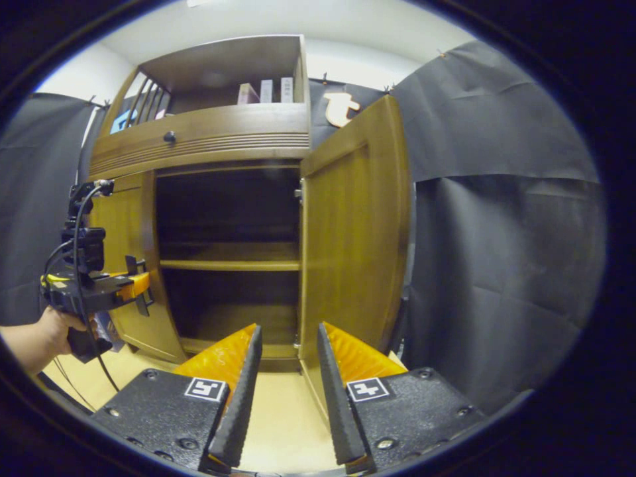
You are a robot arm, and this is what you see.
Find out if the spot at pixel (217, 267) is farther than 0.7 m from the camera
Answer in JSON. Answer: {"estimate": false}
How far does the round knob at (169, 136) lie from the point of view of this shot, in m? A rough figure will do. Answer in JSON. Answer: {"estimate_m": 0.31}
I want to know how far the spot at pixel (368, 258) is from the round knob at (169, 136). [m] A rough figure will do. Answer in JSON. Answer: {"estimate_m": 0.45}
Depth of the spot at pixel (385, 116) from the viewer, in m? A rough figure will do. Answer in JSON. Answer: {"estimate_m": 0.12}
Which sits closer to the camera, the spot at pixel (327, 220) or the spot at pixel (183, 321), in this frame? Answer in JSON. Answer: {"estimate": "spot at pixel (327, 220)"}
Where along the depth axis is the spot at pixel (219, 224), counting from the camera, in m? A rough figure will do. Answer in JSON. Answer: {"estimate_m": 0.67}
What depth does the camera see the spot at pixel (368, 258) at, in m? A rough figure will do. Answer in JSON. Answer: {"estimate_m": 0.17}
